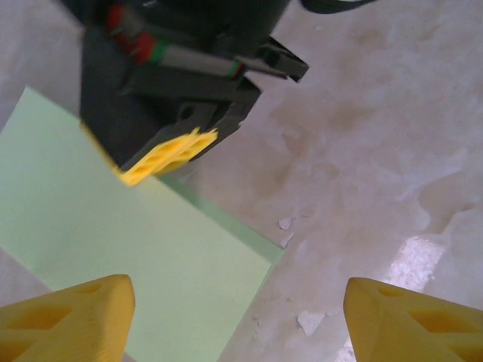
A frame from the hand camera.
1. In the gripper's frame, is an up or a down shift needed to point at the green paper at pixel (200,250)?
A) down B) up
A)
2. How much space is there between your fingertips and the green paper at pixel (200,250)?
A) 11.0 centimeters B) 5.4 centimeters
B)
